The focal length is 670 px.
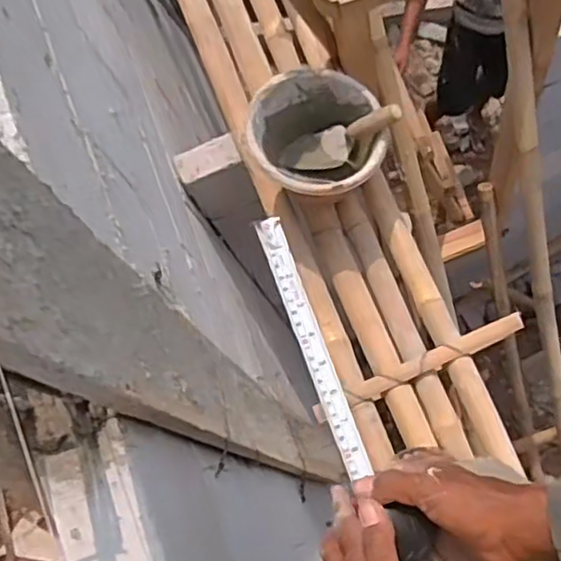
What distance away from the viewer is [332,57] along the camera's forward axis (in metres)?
1.573

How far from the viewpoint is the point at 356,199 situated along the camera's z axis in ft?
4.897

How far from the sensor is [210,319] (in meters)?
1.338

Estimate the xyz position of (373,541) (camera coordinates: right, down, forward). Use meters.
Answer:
(0.066, 0.184, 0.448)

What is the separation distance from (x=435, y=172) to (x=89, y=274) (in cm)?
233.4

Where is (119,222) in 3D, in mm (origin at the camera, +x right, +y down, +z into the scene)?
(-188, -65, 916)

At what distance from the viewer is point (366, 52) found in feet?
5.018

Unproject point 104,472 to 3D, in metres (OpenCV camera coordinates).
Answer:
(-0.141, 0.164, 0.588)

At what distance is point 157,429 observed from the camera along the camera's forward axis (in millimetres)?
670

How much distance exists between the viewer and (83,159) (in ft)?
2.885

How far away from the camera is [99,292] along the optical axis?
60.5cm

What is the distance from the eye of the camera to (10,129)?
0.699 metres

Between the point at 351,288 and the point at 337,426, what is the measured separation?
92.0cm

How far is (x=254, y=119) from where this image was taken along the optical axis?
1.387 meters

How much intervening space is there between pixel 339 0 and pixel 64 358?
1.008m
